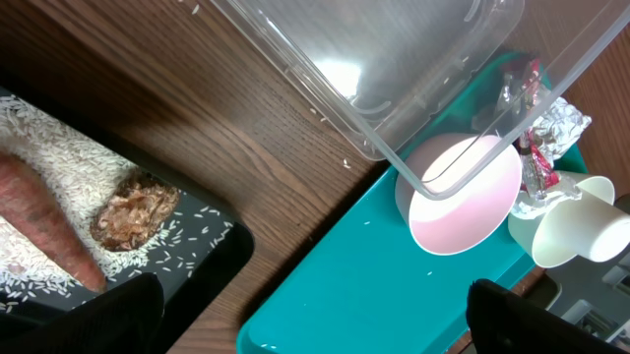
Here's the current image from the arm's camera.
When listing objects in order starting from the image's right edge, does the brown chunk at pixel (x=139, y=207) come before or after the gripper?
after
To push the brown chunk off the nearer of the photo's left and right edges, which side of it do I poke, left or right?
right
